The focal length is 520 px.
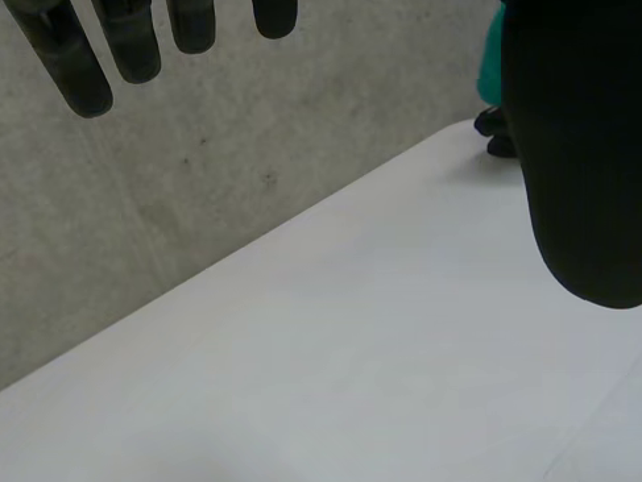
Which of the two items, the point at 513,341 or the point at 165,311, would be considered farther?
the point at 165,311

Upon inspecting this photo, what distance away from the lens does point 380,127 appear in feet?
3.019

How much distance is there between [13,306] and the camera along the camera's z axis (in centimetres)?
60.0

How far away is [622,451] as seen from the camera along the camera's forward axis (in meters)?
0.290

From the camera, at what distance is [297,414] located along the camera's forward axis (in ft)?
1.293

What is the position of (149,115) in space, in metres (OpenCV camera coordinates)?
(-0.227, -0.167, 0.670)

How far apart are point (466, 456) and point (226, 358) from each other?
25.4 centimetres

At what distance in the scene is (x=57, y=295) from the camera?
2.063ft

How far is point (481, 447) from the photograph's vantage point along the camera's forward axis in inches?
12.52

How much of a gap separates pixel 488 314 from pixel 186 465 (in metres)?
0.265

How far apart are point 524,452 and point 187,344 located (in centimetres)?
35.6

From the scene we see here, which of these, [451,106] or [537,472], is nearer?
[537,472]

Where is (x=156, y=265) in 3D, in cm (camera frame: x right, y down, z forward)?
(-22.8, 3.4, 70.3)

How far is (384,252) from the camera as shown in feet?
1.971

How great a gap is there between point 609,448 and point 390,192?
20.36 inches

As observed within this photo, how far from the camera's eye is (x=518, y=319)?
41.7 cm

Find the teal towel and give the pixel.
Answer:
[488,49]
